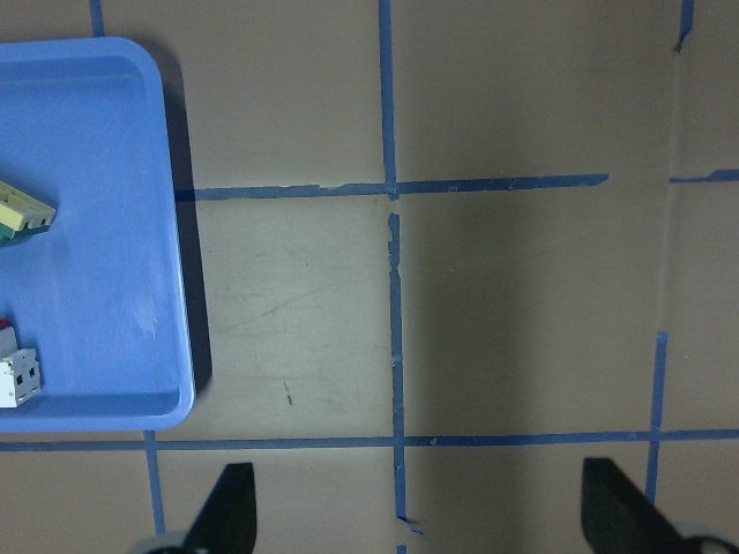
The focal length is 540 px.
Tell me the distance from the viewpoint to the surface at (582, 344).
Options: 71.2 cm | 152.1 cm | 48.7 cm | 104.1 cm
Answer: 48.7 cm
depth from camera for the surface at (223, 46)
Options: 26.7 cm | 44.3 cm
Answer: 44.3 cm
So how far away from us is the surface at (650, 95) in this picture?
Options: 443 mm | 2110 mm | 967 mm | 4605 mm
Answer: 443 mm
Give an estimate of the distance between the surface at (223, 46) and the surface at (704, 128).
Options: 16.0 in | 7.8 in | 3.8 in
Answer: 16.0 in
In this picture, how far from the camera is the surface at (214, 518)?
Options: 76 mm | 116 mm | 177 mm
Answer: 116 mm
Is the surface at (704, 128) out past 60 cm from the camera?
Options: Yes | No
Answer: No
